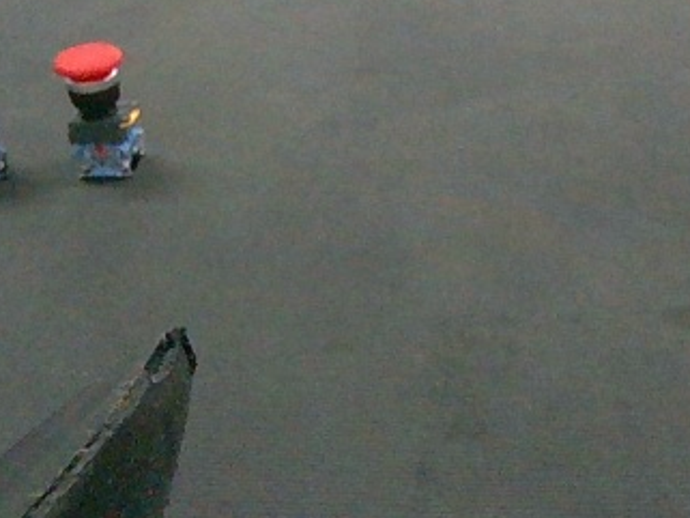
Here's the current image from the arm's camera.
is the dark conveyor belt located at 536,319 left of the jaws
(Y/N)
N
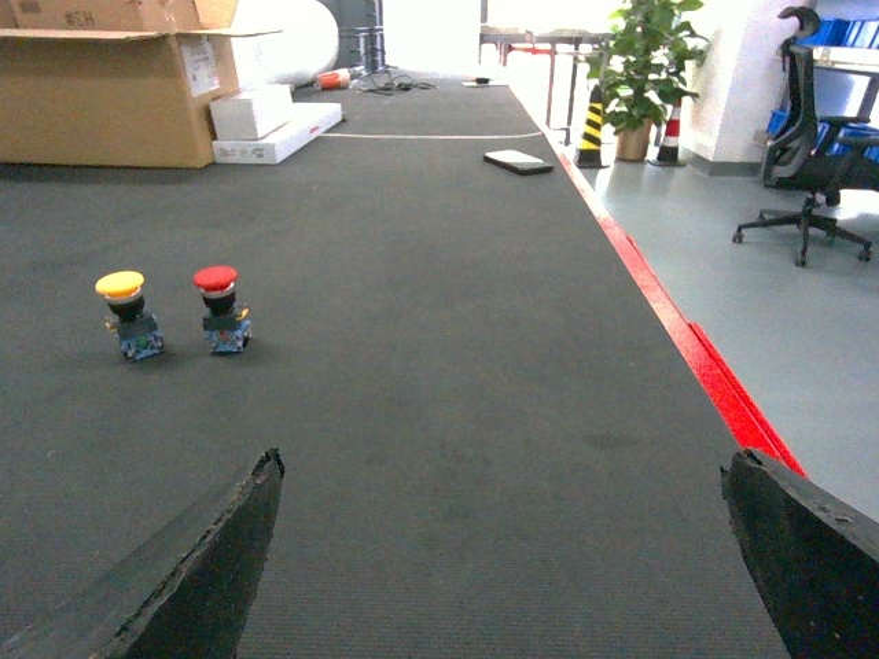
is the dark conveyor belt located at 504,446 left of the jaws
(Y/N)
N
